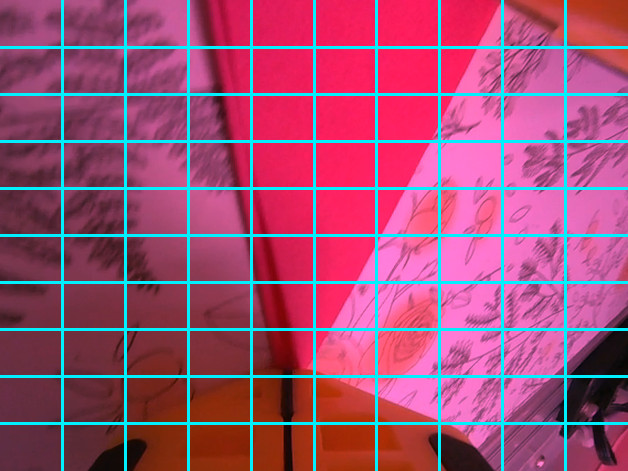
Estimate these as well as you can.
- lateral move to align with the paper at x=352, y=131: Right 12 millimeters
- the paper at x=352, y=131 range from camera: 78 millimeters
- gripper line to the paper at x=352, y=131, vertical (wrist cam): Up 54 millimeters
